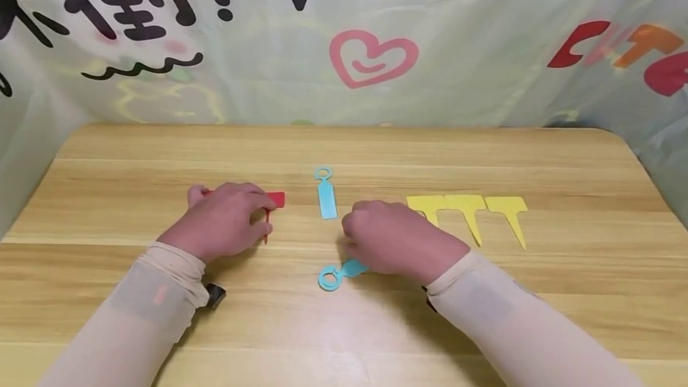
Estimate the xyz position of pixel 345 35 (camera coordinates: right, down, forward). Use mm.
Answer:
(2, -230, 459)

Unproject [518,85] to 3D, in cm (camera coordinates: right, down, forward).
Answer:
(27.5, -18.9, 57.7)

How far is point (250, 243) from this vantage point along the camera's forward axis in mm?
464

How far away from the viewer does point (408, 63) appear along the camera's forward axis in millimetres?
508

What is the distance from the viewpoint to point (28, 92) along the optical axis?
1.608ft

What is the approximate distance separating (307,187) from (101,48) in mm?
371

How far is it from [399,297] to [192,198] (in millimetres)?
312

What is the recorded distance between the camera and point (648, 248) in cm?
54.3

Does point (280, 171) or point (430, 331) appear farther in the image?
point (280, 171)

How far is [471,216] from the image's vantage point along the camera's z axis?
556mm

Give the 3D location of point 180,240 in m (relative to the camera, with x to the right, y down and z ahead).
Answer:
(-0.181, 0.057, 0.389)

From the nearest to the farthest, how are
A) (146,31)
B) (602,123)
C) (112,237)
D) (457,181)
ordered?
1. (146,31)
2. (112,237)
3. (457,181)
4. (602,123)

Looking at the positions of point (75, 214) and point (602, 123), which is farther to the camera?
point (602, 123)

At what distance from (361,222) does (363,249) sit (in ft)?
0.11

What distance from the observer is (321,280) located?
1.584 ft

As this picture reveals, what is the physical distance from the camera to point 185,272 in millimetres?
373

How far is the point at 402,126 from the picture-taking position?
0.66 metres

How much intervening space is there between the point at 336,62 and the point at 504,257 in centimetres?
38.5

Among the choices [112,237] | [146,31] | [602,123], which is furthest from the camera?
[602,123]

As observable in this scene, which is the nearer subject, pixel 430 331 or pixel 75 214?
pixel 430 331

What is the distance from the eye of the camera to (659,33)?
51.5cm

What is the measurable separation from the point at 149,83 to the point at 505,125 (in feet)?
2.04

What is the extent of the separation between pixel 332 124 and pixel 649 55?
485mm
